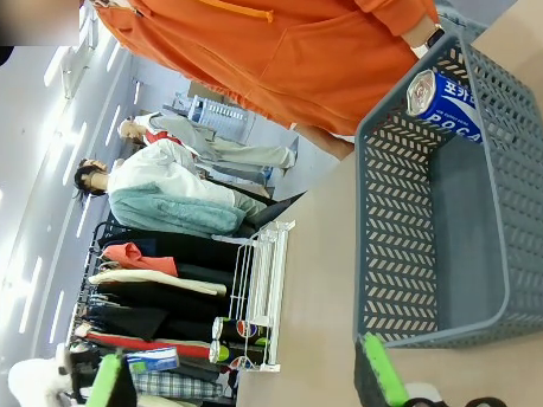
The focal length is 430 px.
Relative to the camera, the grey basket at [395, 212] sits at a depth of 19.5 in.
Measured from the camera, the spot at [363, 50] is 23.9 in away.
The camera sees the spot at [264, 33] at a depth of 23.2 in.
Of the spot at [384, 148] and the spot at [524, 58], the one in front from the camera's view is the spot at [524, 58].
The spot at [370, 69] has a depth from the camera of 24.4 in.
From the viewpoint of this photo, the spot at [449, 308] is 18.3 in away.
